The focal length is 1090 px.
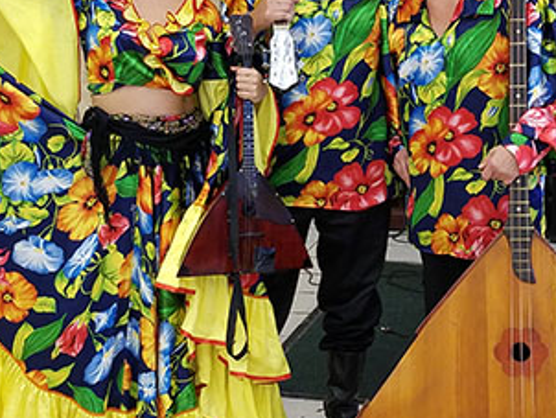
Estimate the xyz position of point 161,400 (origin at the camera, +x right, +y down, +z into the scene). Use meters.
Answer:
(-0.27, 0.45, 2.57)

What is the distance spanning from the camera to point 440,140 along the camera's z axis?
2470mm

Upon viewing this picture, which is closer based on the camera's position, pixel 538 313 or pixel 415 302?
pixel 538 313

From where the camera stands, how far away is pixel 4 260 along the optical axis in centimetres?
258

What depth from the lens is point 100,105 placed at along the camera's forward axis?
2582 millimetres

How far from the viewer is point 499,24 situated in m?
2.38

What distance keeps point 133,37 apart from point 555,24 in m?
0.94

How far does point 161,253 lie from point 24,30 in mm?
619

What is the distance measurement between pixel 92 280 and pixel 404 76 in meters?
0.87

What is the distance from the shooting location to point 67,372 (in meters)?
2.59

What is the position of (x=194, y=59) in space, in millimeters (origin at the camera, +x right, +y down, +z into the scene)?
(-192, -343, 2502)

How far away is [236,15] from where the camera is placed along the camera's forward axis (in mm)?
2473

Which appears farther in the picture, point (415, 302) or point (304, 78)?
point (415, 302)

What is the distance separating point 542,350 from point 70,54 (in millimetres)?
1283

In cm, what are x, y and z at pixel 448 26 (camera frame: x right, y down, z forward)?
(38, -41, 241)

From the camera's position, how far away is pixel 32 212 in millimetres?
2580

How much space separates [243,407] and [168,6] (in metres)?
0.98

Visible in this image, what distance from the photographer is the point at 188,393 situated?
260 cm

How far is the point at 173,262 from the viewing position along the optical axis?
2517 mm

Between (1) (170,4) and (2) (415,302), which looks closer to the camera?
(1) (170,4)

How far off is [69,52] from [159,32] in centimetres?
26
